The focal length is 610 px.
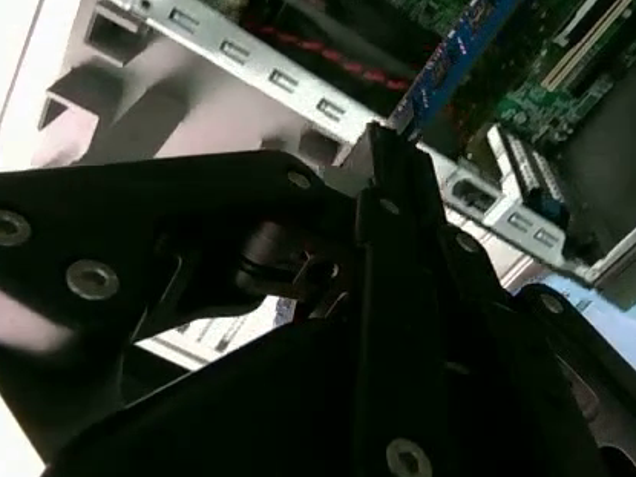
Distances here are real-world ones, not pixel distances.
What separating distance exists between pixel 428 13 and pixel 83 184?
32.6cm

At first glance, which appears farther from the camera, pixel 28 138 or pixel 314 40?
pixel 28 138

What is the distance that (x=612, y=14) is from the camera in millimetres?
342

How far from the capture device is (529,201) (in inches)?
11.18

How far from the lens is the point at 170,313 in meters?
0.104

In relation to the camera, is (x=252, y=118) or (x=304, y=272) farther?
(x=252, y=118)

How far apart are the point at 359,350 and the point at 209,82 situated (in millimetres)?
368

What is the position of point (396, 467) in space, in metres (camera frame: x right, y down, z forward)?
(0.008, 0.024, 0.066)

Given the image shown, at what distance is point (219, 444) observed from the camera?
0.068 metres

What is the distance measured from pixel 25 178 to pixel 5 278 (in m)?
0.019

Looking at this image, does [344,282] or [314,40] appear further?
[314,40]

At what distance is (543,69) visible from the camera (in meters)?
0.370

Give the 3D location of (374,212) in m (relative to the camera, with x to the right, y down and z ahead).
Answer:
(0.011, -0.005, 0.113)

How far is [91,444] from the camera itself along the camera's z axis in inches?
2.46

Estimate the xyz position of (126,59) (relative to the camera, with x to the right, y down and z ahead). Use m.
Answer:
(-0.121, -0.113, 0.384)

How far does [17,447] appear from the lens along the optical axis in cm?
7.1

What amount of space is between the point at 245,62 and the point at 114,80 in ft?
0.726

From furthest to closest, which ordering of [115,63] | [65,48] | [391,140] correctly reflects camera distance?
[65,48] > [115,63] > [391,140]

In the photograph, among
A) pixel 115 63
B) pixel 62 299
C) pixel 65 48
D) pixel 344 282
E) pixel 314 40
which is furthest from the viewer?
pixel 65 48

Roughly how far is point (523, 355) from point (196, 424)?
0.051 m

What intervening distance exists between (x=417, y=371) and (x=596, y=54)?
0.359m

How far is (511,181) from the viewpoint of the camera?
12.76 inches

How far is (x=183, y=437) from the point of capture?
0.067m
